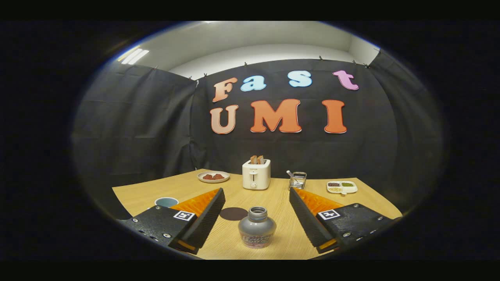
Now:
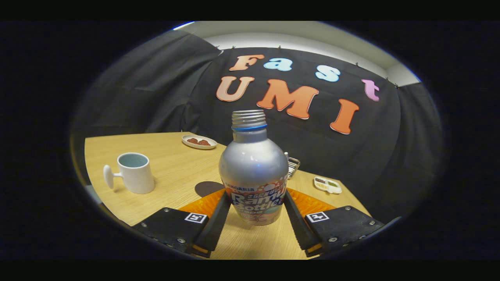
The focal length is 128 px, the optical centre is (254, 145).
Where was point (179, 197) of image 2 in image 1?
hidden
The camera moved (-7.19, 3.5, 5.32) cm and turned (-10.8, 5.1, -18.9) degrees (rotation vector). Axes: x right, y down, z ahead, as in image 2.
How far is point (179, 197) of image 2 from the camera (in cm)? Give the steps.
Same point in image 1: hidden, so can't triangulate
Estimated depth: about 22.7 cm
